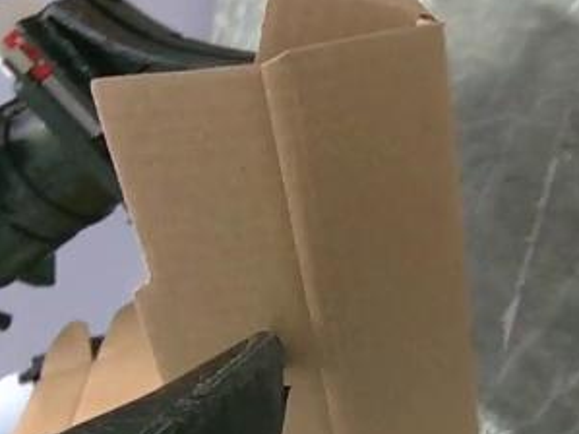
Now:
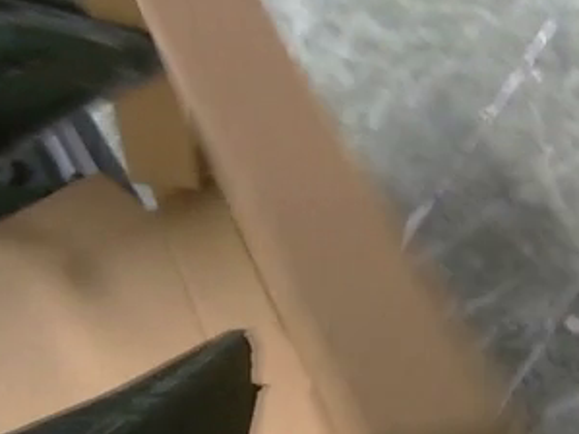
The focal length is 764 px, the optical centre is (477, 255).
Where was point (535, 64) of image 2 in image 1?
[564, 148]
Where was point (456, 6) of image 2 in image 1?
[492, 117]
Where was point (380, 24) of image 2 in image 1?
hidden
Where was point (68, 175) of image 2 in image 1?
hidden
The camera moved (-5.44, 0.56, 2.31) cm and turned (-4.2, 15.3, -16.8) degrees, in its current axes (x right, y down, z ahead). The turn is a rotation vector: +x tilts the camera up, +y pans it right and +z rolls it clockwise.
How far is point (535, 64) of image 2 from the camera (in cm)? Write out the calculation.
Match in image 1: (564, 148)
Lens distortion: small
With the camera's turn undone = (564, 148) rotated by (4.2, -15.3, 16.8) degrees = (397, 91)
Parallax in x = 397 - 535 = -138 px
Pixels from centre = 397 - 477 = -80 px
Depth = (focal length * move right - pixels from centre * move ahead) / parallax = (764 * (-5.44) - (-80) * 2.31) / (-138) = (-4156.16 - (-184.8)) / (-138) = -3971.36 / (-138) = 28.8 cm
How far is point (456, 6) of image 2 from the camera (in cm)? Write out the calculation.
Match in image 1: (492, 117)
Lens distortion: small
With the camera's turn undone = (492, 117) rotated by (4.2, -15.3, 16.8) degrees = (336, 35)
Parallax in x = 336 - 456 = -120 px
Pixels from centre = 336 - 477 = -141 px
Depth = (focal length * move right - pixels from centre * move ahead) / parallax = (764 * (-5.44) - (-141) * 2.31) / (-120) = (-4156.16 - (-325.71)) / (-120) = -3830.45 / (-120) = 31.9 cm
